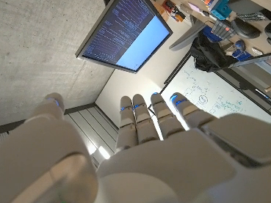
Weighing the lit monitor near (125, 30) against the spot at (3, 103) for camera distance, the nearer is the lit monitor near (125, 30).
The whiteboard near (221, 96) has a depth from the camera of 1.8 metres.
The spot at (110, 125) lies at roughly 2.5 metres from the camera.
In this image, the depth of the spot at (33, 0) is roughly 1.0 metres.
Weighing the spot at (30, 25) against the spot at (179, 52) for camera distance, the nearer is the spot at (30, 25).
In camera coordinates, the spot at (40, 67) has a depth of 1.4 metres.
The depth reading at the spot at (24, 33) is 1.1 metres.
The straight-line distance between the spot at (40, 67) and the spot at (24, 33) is 0.4 metres.
